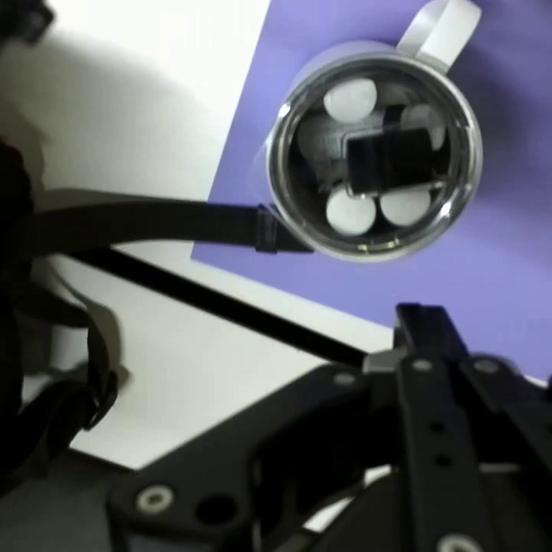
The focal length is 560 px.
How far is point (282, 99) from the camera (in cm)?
31.1
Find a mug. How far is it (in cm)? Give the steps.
Location: (405, 67)
Edges: (270, 133), (479, 129)
Apparent span = sqrt((479 - 270)**2 + (133 - 129)**2) = 209 px
Real span ~ 8.3 cm
Depth = focal length * real span / apparent span = 560 * 8.3 / 209 = 22.2 cm
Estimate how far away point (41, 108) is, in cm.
31.5
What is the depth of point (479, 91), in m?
0.307
